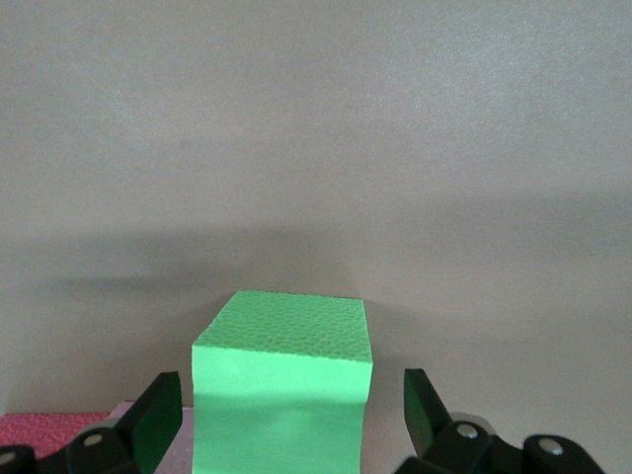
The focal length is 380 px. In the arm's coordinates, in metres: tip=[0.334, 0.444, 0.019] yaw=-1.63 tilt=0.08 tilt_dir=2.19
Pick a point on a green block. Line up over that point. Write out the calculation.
Green block: at (281, 379)
Going straight down, the gripper lands at: (293, 377)
Offset right in the picture ≈ 0.003 m
Offset up in the picture ≈ 0.023 m
Picture right, in the arm's axes = (cos(yaw), sin(yaw)) = (cos(-1.63), sin(-1.63)) = (-0.059, -0.998)
Picture up, in the arm's axes = (-sin(yaw), cos(yaw)) = (0.998, -0.059)
Move = offset right × picture right + offset up × picture up = 0.003 × (-0.059, -0.998) + 0.023 × (0.998, -0.059) = (0.023, -0.004) m
New position = tip + move = (0.334, 0.444) + (0.023, -0.004) = (0.357, 0.440) m
Length of the move = √(0.023² + (-0.004)²) = 0.023 m
Lined up before moving (within 0.02 m)? 0.023 ≥ 0.02, so no
